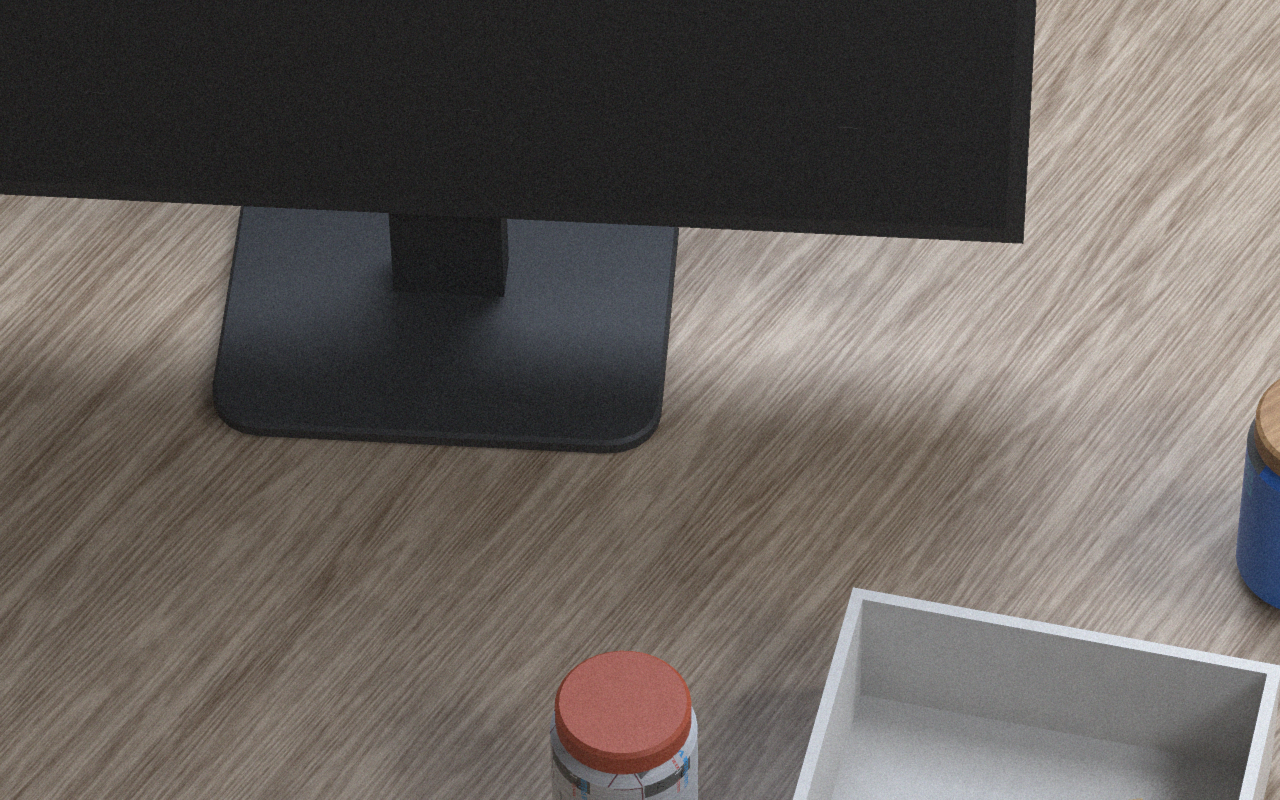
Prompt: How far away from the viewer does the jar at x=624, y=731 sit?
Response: ~2.67 meters

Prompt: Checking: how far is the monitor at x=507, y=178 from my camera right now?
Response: ~2.92 meters

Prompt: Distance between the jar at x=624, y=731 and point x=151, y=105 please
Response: ~0.43 meters

